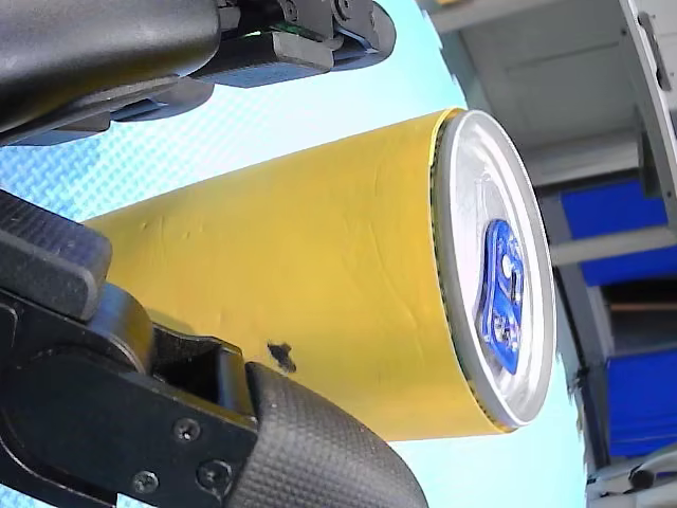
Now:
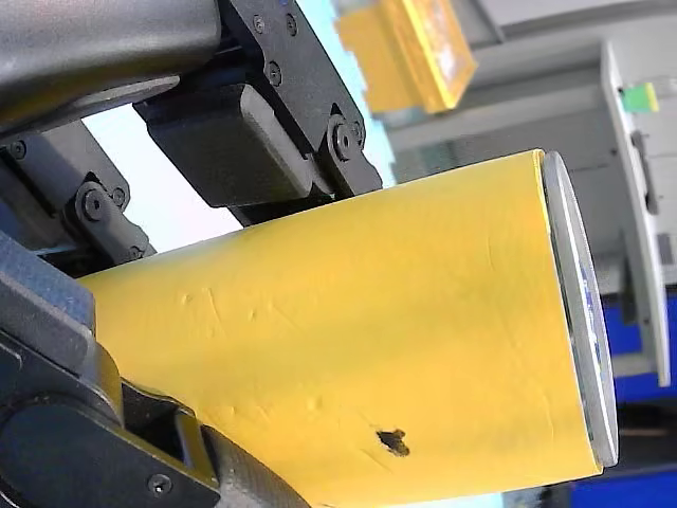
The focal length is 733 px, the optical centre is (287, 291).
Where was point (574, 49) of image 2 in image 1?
out of view
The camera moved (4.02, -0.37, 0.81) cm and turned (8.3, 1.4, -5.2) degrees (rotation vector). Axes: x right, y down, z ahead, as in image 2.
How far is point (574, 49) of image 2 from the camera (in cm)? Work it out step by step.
Same point in image 1: out of view, so can't triangulate
Depth by eye ≈ 203.2 cm
